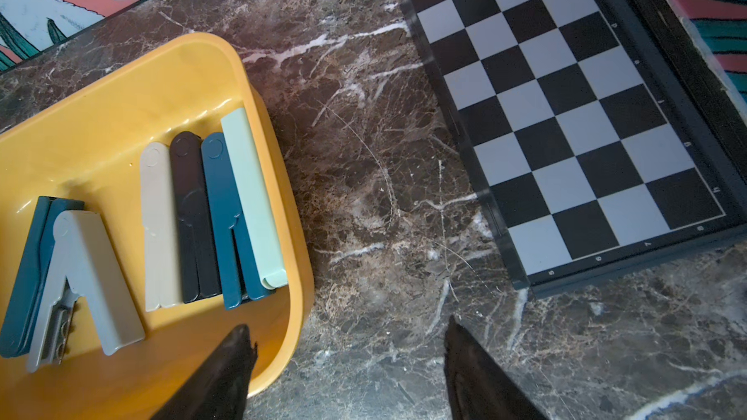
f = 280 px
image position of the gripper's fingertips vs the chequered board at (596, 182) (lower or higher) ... lower
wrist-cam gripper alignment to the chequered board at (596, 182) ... right: 157 mm, up: 7 mm
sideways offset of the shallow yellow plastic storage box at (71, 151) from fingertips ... left: 281 mm
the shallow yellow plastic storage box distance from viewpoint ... 284 mm
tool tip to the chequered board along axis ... 95 mm
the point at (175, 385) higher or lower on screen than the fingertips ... lower
